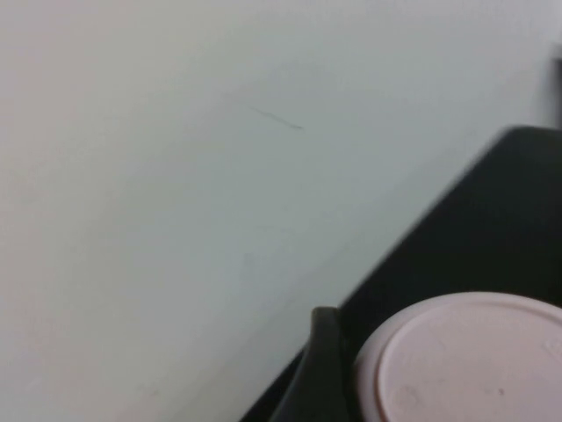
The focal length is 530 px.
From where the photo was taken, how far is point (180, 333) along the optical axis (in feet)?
1.672

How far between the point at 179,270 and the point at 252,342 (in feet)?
0.491

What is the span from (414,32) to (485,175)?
13.08 inches

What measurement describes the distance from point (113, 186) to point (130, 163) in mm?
23

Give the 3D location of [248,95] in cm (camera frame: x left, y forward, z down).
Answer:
(3.2, 50.0, -11.3)

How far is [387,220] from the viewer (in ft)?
2.443

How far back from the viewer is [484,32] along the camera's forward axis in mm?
802

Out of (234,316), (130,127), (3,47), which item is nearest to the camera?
(3,47)

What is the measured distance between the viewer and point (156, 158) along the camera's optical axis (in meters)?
0.444

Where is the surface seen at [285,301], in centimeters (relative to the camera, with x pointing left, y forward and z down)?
(-0.3, 62.0, 9.9)

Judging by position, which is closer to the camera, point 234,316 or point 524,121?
point 234,316

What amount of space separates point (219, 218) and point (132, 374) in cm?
16.0

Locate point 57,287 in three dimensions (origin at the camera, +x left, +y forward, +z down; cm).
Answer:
(17.0, 40.6, 5.3)

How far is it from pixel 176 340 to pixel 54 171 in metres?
0.205

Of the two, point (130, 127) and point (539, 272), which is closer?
point (130, 127)

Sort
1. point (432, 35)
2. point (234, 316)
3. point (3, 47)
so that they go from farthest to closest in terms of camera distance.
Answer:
1. point (432, 35)
2. point (234, 316)
3. point (3, 47)

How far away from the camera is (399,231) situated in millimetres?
775

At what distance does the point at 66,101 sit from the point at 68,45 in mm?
38

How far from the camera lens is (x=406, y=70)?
26.68 inches

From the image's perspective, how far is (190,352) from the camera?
1.726ft

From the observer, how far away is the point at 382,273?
2.438 ft

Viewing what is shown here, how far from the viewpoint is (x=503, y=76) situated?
88.8 centimetres

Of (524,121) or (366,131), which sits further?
(524,121)
